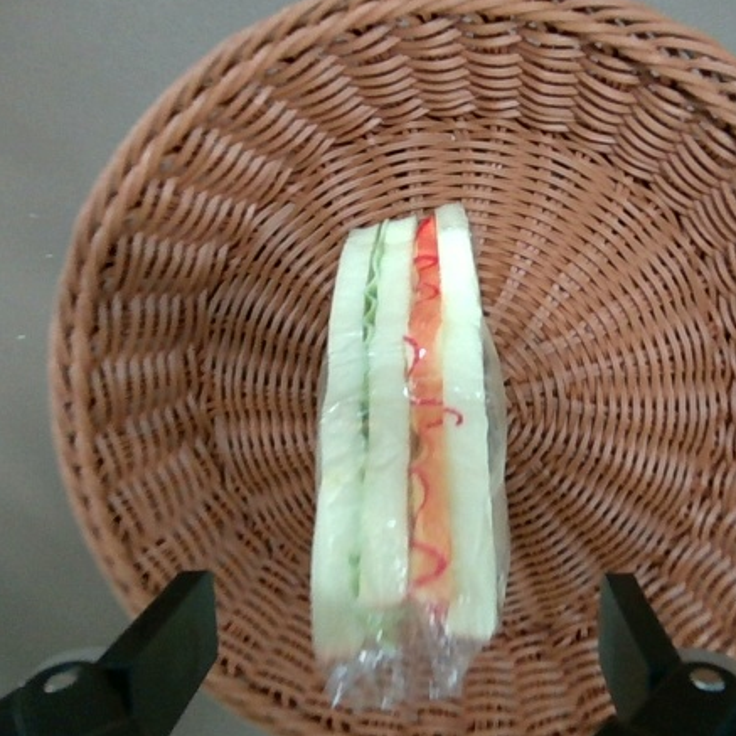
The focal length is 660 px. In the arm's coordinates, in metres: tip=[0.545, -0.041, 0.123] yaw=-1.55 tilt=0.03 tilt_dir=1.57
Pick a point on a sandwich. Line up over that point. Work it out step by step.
Sandwich: at (410, 469)
Where the gripper would land: (413, 580)
Gap right in the picture ≈ -0.003 m
Gap up in the picture ≈ 0.022 m
Picture right, in the arm's axes = (cos(yaw), sin(yaw)) = (cos(-1.55), sin(-1.55)) = (0.021, -1.000)
Picture up, in the arm's axes = (-sin(yaw), cos(yaw)) = (1.000, 0.021)
Move = gap right × picture right + gap up × picture up = -0.003 × (0.021, -1.000) + 0.022 × (1.000, 0.021) = (0.022, 0.003) m
Goal = tip + move = (0.545, -0.041) + (0.022, 0.003) = (0.567, -0.038) m
Length of the move = √(0.022² + 0.003²) = 0.022 m
Lined up to begin with (within 0.02 m)? 0.022 ≥ 0.02, so no
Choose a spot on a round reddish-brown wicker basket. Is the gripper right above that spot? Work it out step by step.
Round reddish-brown wicker basket: at (694, 298)
Where the gripper would land: (413, 580)
Gap right in the picture ≈ 0.102 m
Gap up in the picture ≈ 0.064 m
Picture right, in the arm's axes = (cos(yaw), sin(yaw)) = (cos(-1.55), sin(-1.55)) = (0.021, -1.000)
Picture up, in the arm's axes = (-sin(yaw), cos(yaw)) = (1.000, 0.021)
Move = gap right × picture right + gap up × picture up = 0.102 × (0.021, -1.000) + 0.064 × (1.000, 0.021) = (0.066, -0.101) m
Goal = tip + move = (0.545, -0.041) + (0.066, -0.101) = (0.611, -0.142) m
Length of the move = √(0.066² + (-0.101)²) = 0.121 m
Lined up (within 0.02 m)? 0.121 ≥ 0.02, so no
